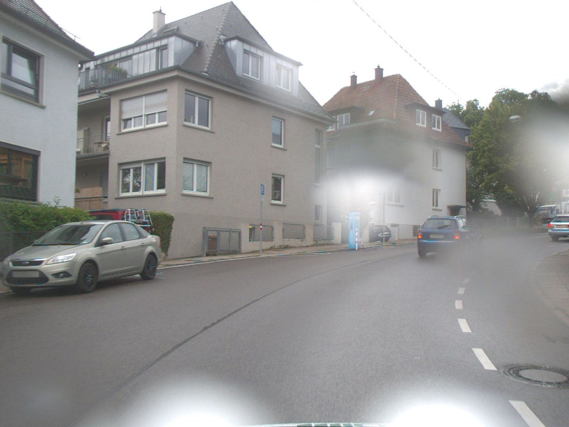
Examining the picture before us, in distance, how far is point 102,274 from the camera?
12.7 m

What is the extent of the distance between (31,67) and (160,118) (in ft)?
26.7

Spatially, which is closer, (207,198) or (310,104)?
(207,198)

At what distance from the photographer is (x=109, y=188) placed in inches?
1248

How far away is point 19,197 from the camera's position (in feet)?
59.4

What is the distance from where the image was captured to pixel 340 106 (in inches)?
1930

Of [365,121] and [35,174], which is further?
[365,121]

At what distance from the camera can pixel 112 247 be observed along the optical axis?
13036 millimetres

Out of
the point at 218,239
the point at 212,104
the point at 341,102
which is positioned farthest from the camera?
the point at 341,102

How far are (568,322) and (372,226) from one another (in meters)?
29.1

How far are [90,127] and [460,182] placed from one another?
29080mm

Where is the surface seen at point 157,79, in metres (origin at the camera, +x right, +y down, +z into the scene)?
(-5.84, -5.84, 26.64)

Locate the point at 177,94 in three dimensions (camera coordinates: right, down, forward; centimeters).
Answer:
(-484, -514, 2618)

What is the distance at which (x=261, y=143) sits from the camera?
3055 centimetres

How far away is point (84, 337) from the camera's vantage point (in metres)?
7.45

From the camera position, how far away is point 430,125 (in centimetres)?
4476

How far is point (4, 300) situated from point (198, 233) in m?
15.3

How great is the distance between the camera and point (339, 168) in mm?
37006

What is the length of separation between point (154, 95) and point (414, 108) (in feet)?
75.3

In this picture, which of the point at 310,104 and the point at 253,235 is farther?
the point at 310,104

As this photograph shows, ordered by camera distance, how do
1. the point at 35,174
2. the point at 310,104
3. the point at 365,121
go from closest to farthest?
the point at 35,174 < the point at 310,104 < the point at 365,121

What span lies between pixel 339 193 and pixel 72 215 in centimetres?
2067

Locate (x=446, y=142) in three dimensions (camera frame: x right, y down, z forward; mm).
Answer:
(12768, -5337, 44741)
